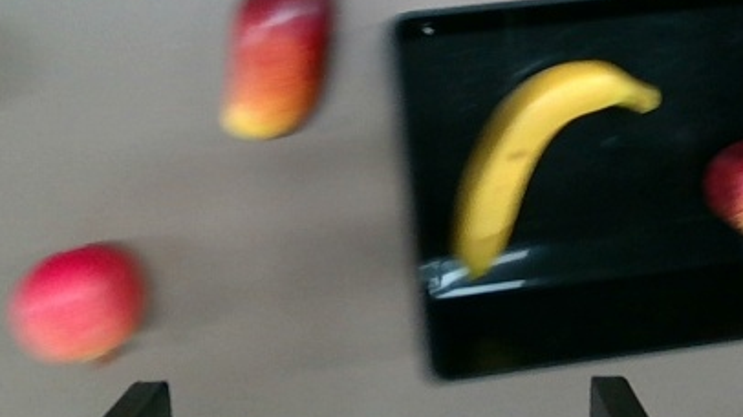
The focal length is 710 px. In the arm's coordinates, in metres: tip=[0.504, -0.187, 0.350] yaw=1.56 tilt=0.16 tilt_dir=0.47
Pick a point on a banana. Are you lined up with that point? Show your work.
Banana: pixel (573, 90)
Going straight down, the gripper lands at: (378, 98)
Error right in the picture: about 0.135 m
Error up in the picture: about 0.008 m
Picture right, in the arm's axes = (cos(yaw), sin(yaw)) = (cos(1.56), sin(1.56)) = (0.011, 1.000)
Picture up, in the arm's axes = (-sin(yaw), cos(yaw)) = (-1.000, 0.011)
Move = error right * picture right + error up * picture up = 0.135 * (0.011, 1.000) + 0.008 * (-1.000, 0.011) = (-0.007, 0.135) m
Target = tip + move = (0.504, -0.187) + (-0.007, 0.135) = (0.497, -0.052) m
Length of the move = sqrt((-0.007)^2 + 0.135^2) = 0.135 m
Lined up (within 0.02 m)? 0.135 >= 0.02, so no
